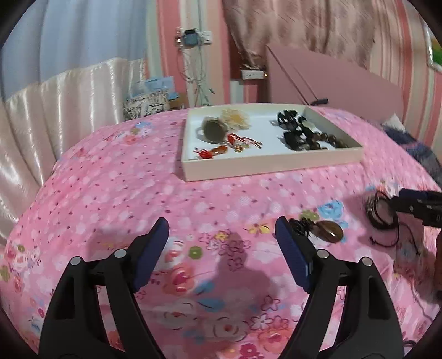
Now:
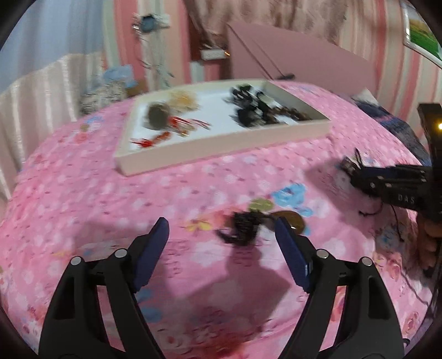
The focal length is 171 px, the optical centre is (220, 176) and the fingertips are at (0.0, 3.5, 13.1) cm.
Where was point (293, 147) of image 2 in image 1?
[332, 169]
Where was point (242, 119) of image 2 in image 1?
[290, 142]
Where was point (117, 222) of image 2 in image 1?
[180, 221]
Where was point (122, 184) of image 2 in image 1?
[183, 188]
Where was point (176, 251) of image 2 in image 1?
[239, 249]
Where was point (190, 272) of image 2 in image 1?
[251, 267]
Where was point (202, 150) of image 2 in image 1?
[258, 166]
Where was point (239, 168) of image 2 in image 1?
[290, 185]
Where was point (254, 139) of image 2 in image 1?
[300, 161]
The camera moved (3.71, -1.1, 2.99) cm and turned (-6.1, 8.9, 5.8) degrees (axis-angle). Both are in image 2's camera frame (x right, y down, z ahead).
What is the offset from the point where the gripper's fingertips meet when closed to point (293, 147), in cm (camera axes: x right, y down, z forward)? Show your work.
In image 1: (332, 169)
Lens distortion: too large to triangulate
Depth by eye ≈ 23.3 cm
Right of the camera ≈ 10.6 cm
Down from the camera ≈ -4.3 cm
Offset = (right, down, depth) − fingertips = (10.6, -4.3, 23.3) − (0.0, 3.5, 13.1) = (10.6, -7.8, 10.2) cm
Would closing now pinch that exact spot? no
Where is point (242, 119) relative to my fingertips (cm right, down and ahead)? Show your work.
In image 1: (290, 142)
Lens distortion: too large to triangulate
Depth by eye ≈ 27.3 cm
Right of the camera ≈ 3.7 cm
Down from the camera ≈ -9.5 cm
Offset = (right, down, depth) − fingertips = (3.7, -9.5, 27.3) − (0.0, 3.5, 13.1) = (3.7, -13.0, 14.2) cm
Would closing now pinch that exact spot? no
